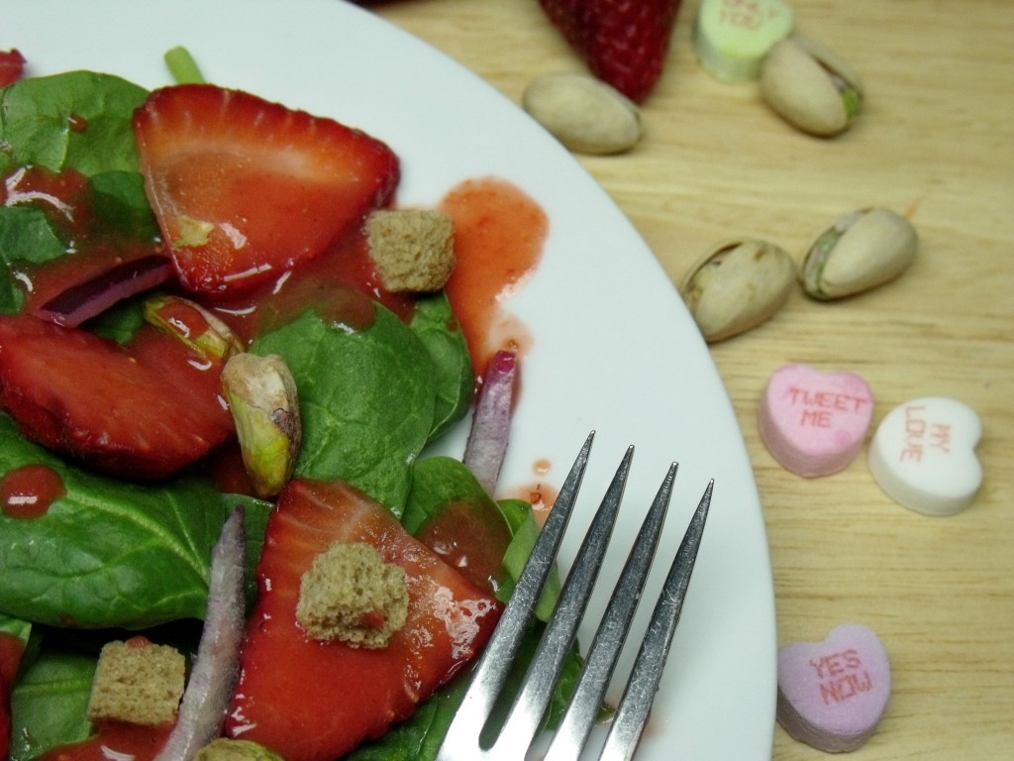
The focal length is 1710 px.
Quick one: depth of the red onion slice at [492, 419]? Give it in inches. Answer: 8.9 in
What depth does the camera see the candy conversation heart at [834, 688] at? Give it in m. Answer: 0.235 m
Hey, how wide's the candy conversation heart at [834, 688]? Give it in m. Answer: 0.016 m
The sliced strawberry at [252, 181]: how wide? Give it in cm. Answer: 2.6 cm
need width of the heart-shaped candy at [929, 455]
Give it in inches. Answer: 0.7 in
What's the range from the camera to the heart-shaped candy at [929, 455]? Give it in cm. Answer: 25.4 cm
